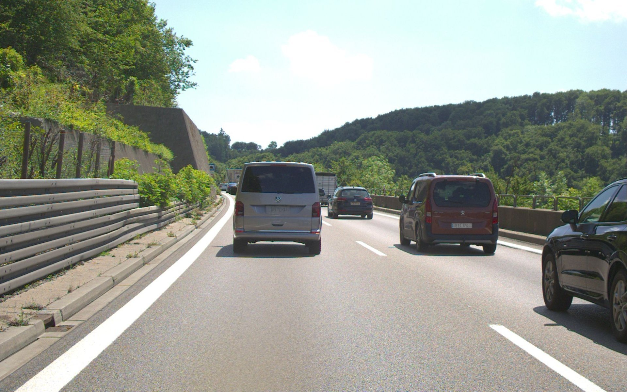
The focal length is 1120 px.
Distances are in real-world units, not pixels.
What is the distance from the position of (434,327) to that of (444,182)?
13.0 metres

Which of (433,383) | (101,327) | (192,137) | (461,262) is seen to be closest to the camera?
(433,383)

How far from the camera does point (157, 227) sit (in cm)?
2821

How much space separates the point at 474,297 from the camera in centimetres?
1521

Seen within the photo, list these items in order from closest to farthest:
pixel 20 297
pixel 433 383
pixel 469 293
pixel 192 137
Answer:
pixel 433 383, pixel 20 297, pixel 469 293, pixel 192 137

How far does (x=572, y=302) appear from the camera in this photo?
13105 mm

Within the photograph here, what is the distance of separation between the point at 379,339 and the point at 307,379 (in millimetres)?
2320

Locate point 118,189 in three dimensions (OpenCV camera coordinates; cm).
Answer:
(-358, -5, 2079)

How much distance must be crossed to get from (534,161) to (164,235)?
33.3 meters

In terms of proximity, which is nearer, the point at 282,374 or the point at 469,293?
the point at 282,374

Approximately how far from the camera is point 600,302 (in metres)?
12.1

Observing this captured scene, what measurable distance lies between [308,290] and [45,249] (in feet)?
12.3

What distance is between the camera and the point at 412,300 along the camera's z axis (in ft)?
48.0

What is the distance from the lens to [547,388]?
840 cm

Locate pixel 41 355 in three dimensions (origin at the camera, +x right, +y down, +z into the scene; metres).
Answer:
(-2.35, 1.41, 9.75)

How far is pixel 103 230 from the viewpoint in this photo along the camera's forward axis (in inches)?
752

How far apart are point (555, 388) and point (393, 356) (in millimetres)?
1808

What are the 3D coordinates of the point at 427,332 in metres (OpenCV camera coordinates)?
(1.18, 1.41, 11.34)

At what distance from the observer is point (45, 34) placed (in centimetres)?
6502

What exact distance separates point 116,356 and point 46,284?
4.78 metres

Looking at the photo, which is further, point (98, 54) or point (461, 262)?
point (98, 54)

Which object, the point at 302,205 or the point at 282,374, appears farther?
the point at 302,205

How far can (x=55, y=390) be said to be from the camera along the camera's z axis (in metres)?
8.13
